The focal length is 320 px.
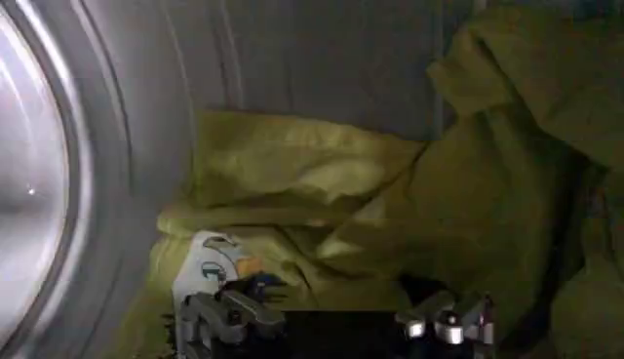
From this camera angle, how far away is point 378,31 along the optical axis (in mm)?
227

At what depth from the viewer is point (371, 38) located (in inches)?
9.02

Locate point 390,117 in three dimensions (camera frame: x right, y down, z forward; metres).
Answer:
(0.058, -0.049, 0.240)

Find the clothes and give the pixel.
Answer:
(391, 196)

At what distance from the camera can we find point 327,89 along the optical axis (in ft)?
0.812

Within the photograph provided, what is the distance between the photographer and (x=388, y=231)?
217mm

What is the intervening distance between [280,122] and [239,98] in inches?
2.00

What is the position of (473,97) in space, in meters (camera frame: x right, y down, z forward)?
(0.103, -0.055, 0.205)

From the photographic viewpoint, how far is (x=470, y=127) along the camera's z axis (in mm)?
208

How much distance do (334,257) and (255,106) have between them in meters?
0.137

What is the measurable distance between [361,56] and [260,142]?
98 mm

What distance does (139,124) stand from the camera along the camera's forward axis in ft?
0.958

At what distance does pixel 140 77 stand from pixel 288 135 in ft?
0.485

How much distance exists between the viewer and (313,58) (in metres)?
0.243

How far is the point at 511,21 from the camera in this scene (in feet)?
0.600

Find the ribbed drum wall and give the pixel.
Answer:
(117, 175)
